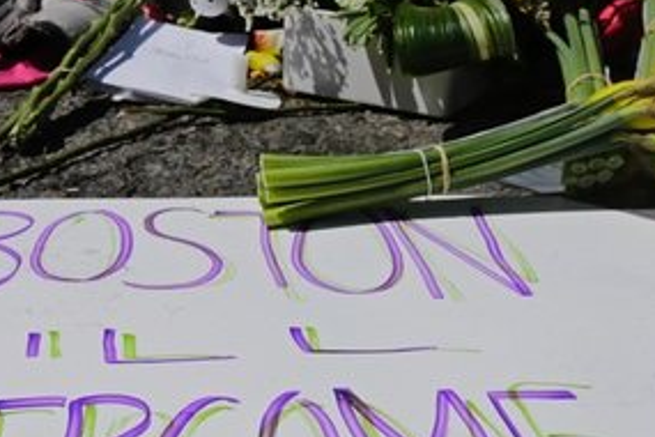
Give me the range from the camera to the memorial flower pile at (649, 116). (Unit: meters) Round it.
Answer:
The distance from the camera to the memorial flower pile at (649, 116) is 0.58 metres.
Give me the range from the camera to the green flower stem at (433, 164). (Unit: meters) Round it.
Answer:
The distance from the camera to the green flower stem at (433, 164) is 0.61 metres.
